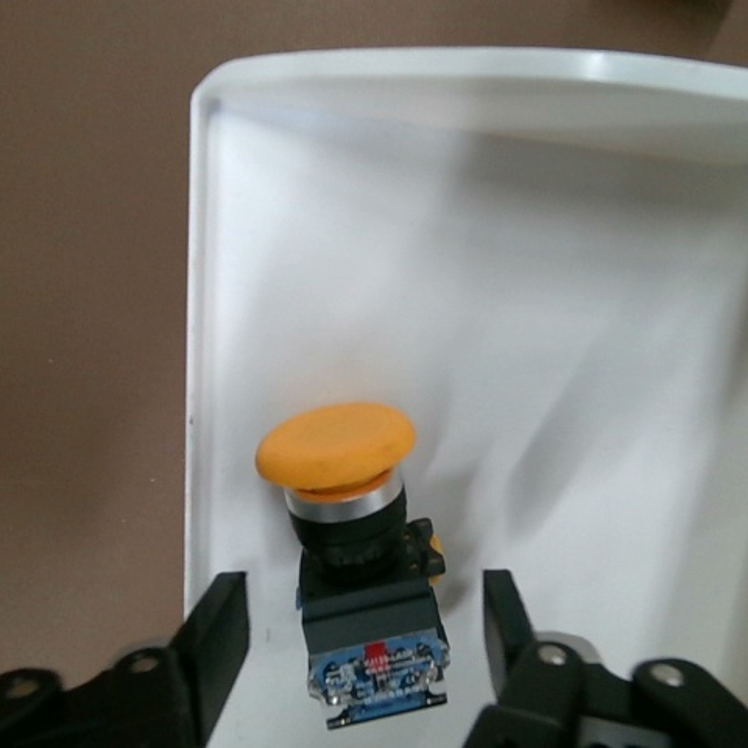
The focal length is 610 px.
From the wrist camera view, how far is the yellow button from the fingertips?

~51 millimetres

